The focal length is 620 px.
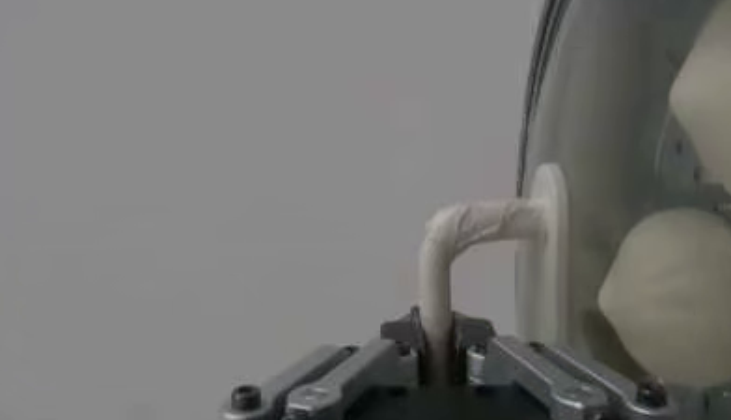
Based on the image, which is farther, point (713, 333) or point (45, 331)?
point (45, 331)

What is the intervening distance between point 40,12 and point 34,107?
0.076 metres

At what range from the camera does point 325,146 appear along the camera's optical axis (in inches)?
19.56

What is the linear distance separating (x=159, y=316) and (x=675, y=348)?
39.7 cm

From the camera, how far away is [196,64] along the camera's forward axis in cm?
49.4

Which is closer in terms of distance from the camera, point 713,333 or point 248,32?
point 713,333

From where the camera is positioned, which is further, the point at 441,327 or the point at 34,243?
the point at 34,243

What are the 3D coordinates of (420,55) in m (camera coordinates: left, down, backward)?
(-0.045, -0.125, -0.491)

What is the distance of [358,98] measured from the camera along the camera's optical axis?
1.619 feet

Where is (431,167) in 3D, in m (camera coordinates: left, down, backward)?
(-0.054, -0.035, -0.496)

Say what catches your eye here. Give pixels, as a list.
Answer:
- clear glass lid (620,43)

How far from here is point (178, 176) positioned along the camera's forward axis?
1.640 ft

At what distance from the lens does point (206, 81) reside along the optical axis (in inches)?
19.47

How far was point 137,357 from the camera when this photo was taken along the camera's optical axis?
509 millimetres

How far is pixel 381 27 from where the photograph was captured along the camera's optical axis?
1.606 ft

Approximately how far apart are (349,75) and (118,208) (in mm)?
213

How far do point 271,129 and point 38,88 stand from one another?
7.37 inches

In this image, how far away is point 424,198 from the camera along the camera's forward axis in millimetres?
499
